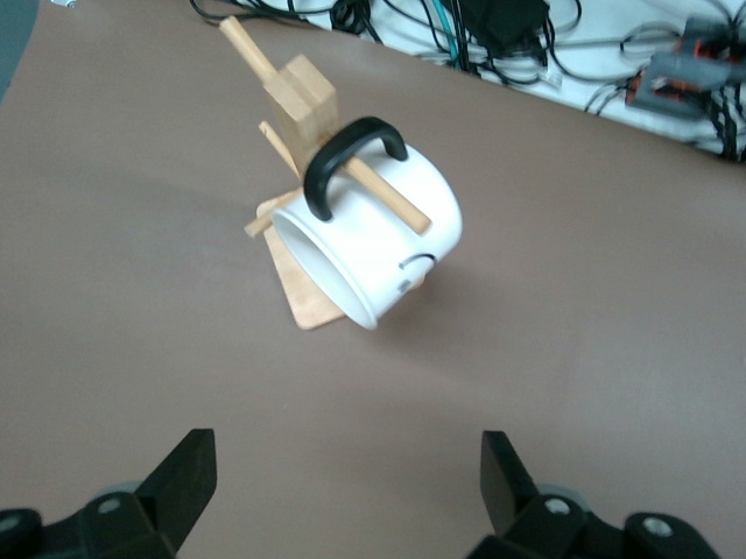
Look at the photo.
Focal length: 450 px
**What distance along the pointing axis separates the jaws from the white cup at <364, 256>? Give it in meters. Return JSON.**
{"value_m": 0.09}

